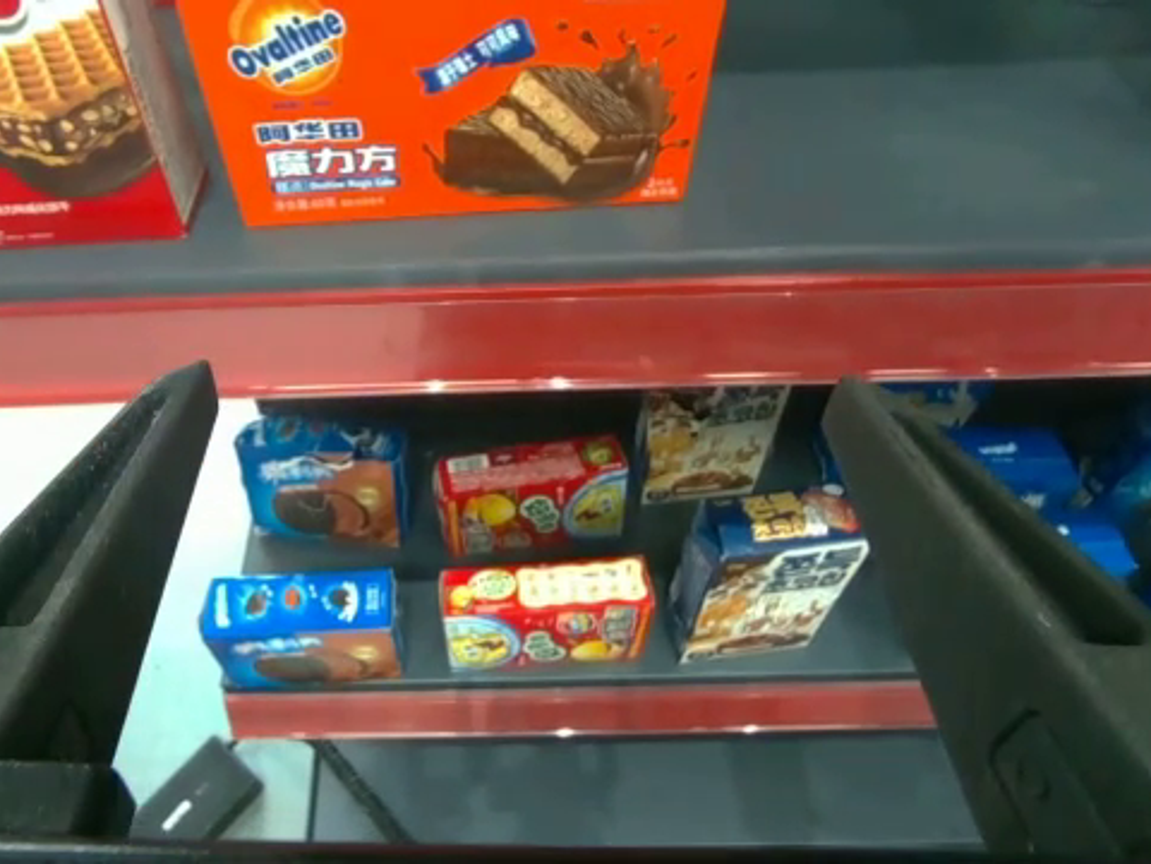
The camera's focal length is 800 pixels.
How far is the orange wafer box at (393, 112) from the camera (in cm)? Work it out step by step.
True size ≈ 16.4 cm
Edges: (212, 112), (703, 112)
Apparent size = 703 − 212 = 491 px
Depth = focal length × true size / apparent size = 800 × 16.4 / 491 = 26.7 cm
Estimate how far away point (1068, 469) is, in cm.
56.1
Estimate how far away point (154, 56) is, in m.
0.263
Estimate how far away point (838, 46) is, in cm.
37.8
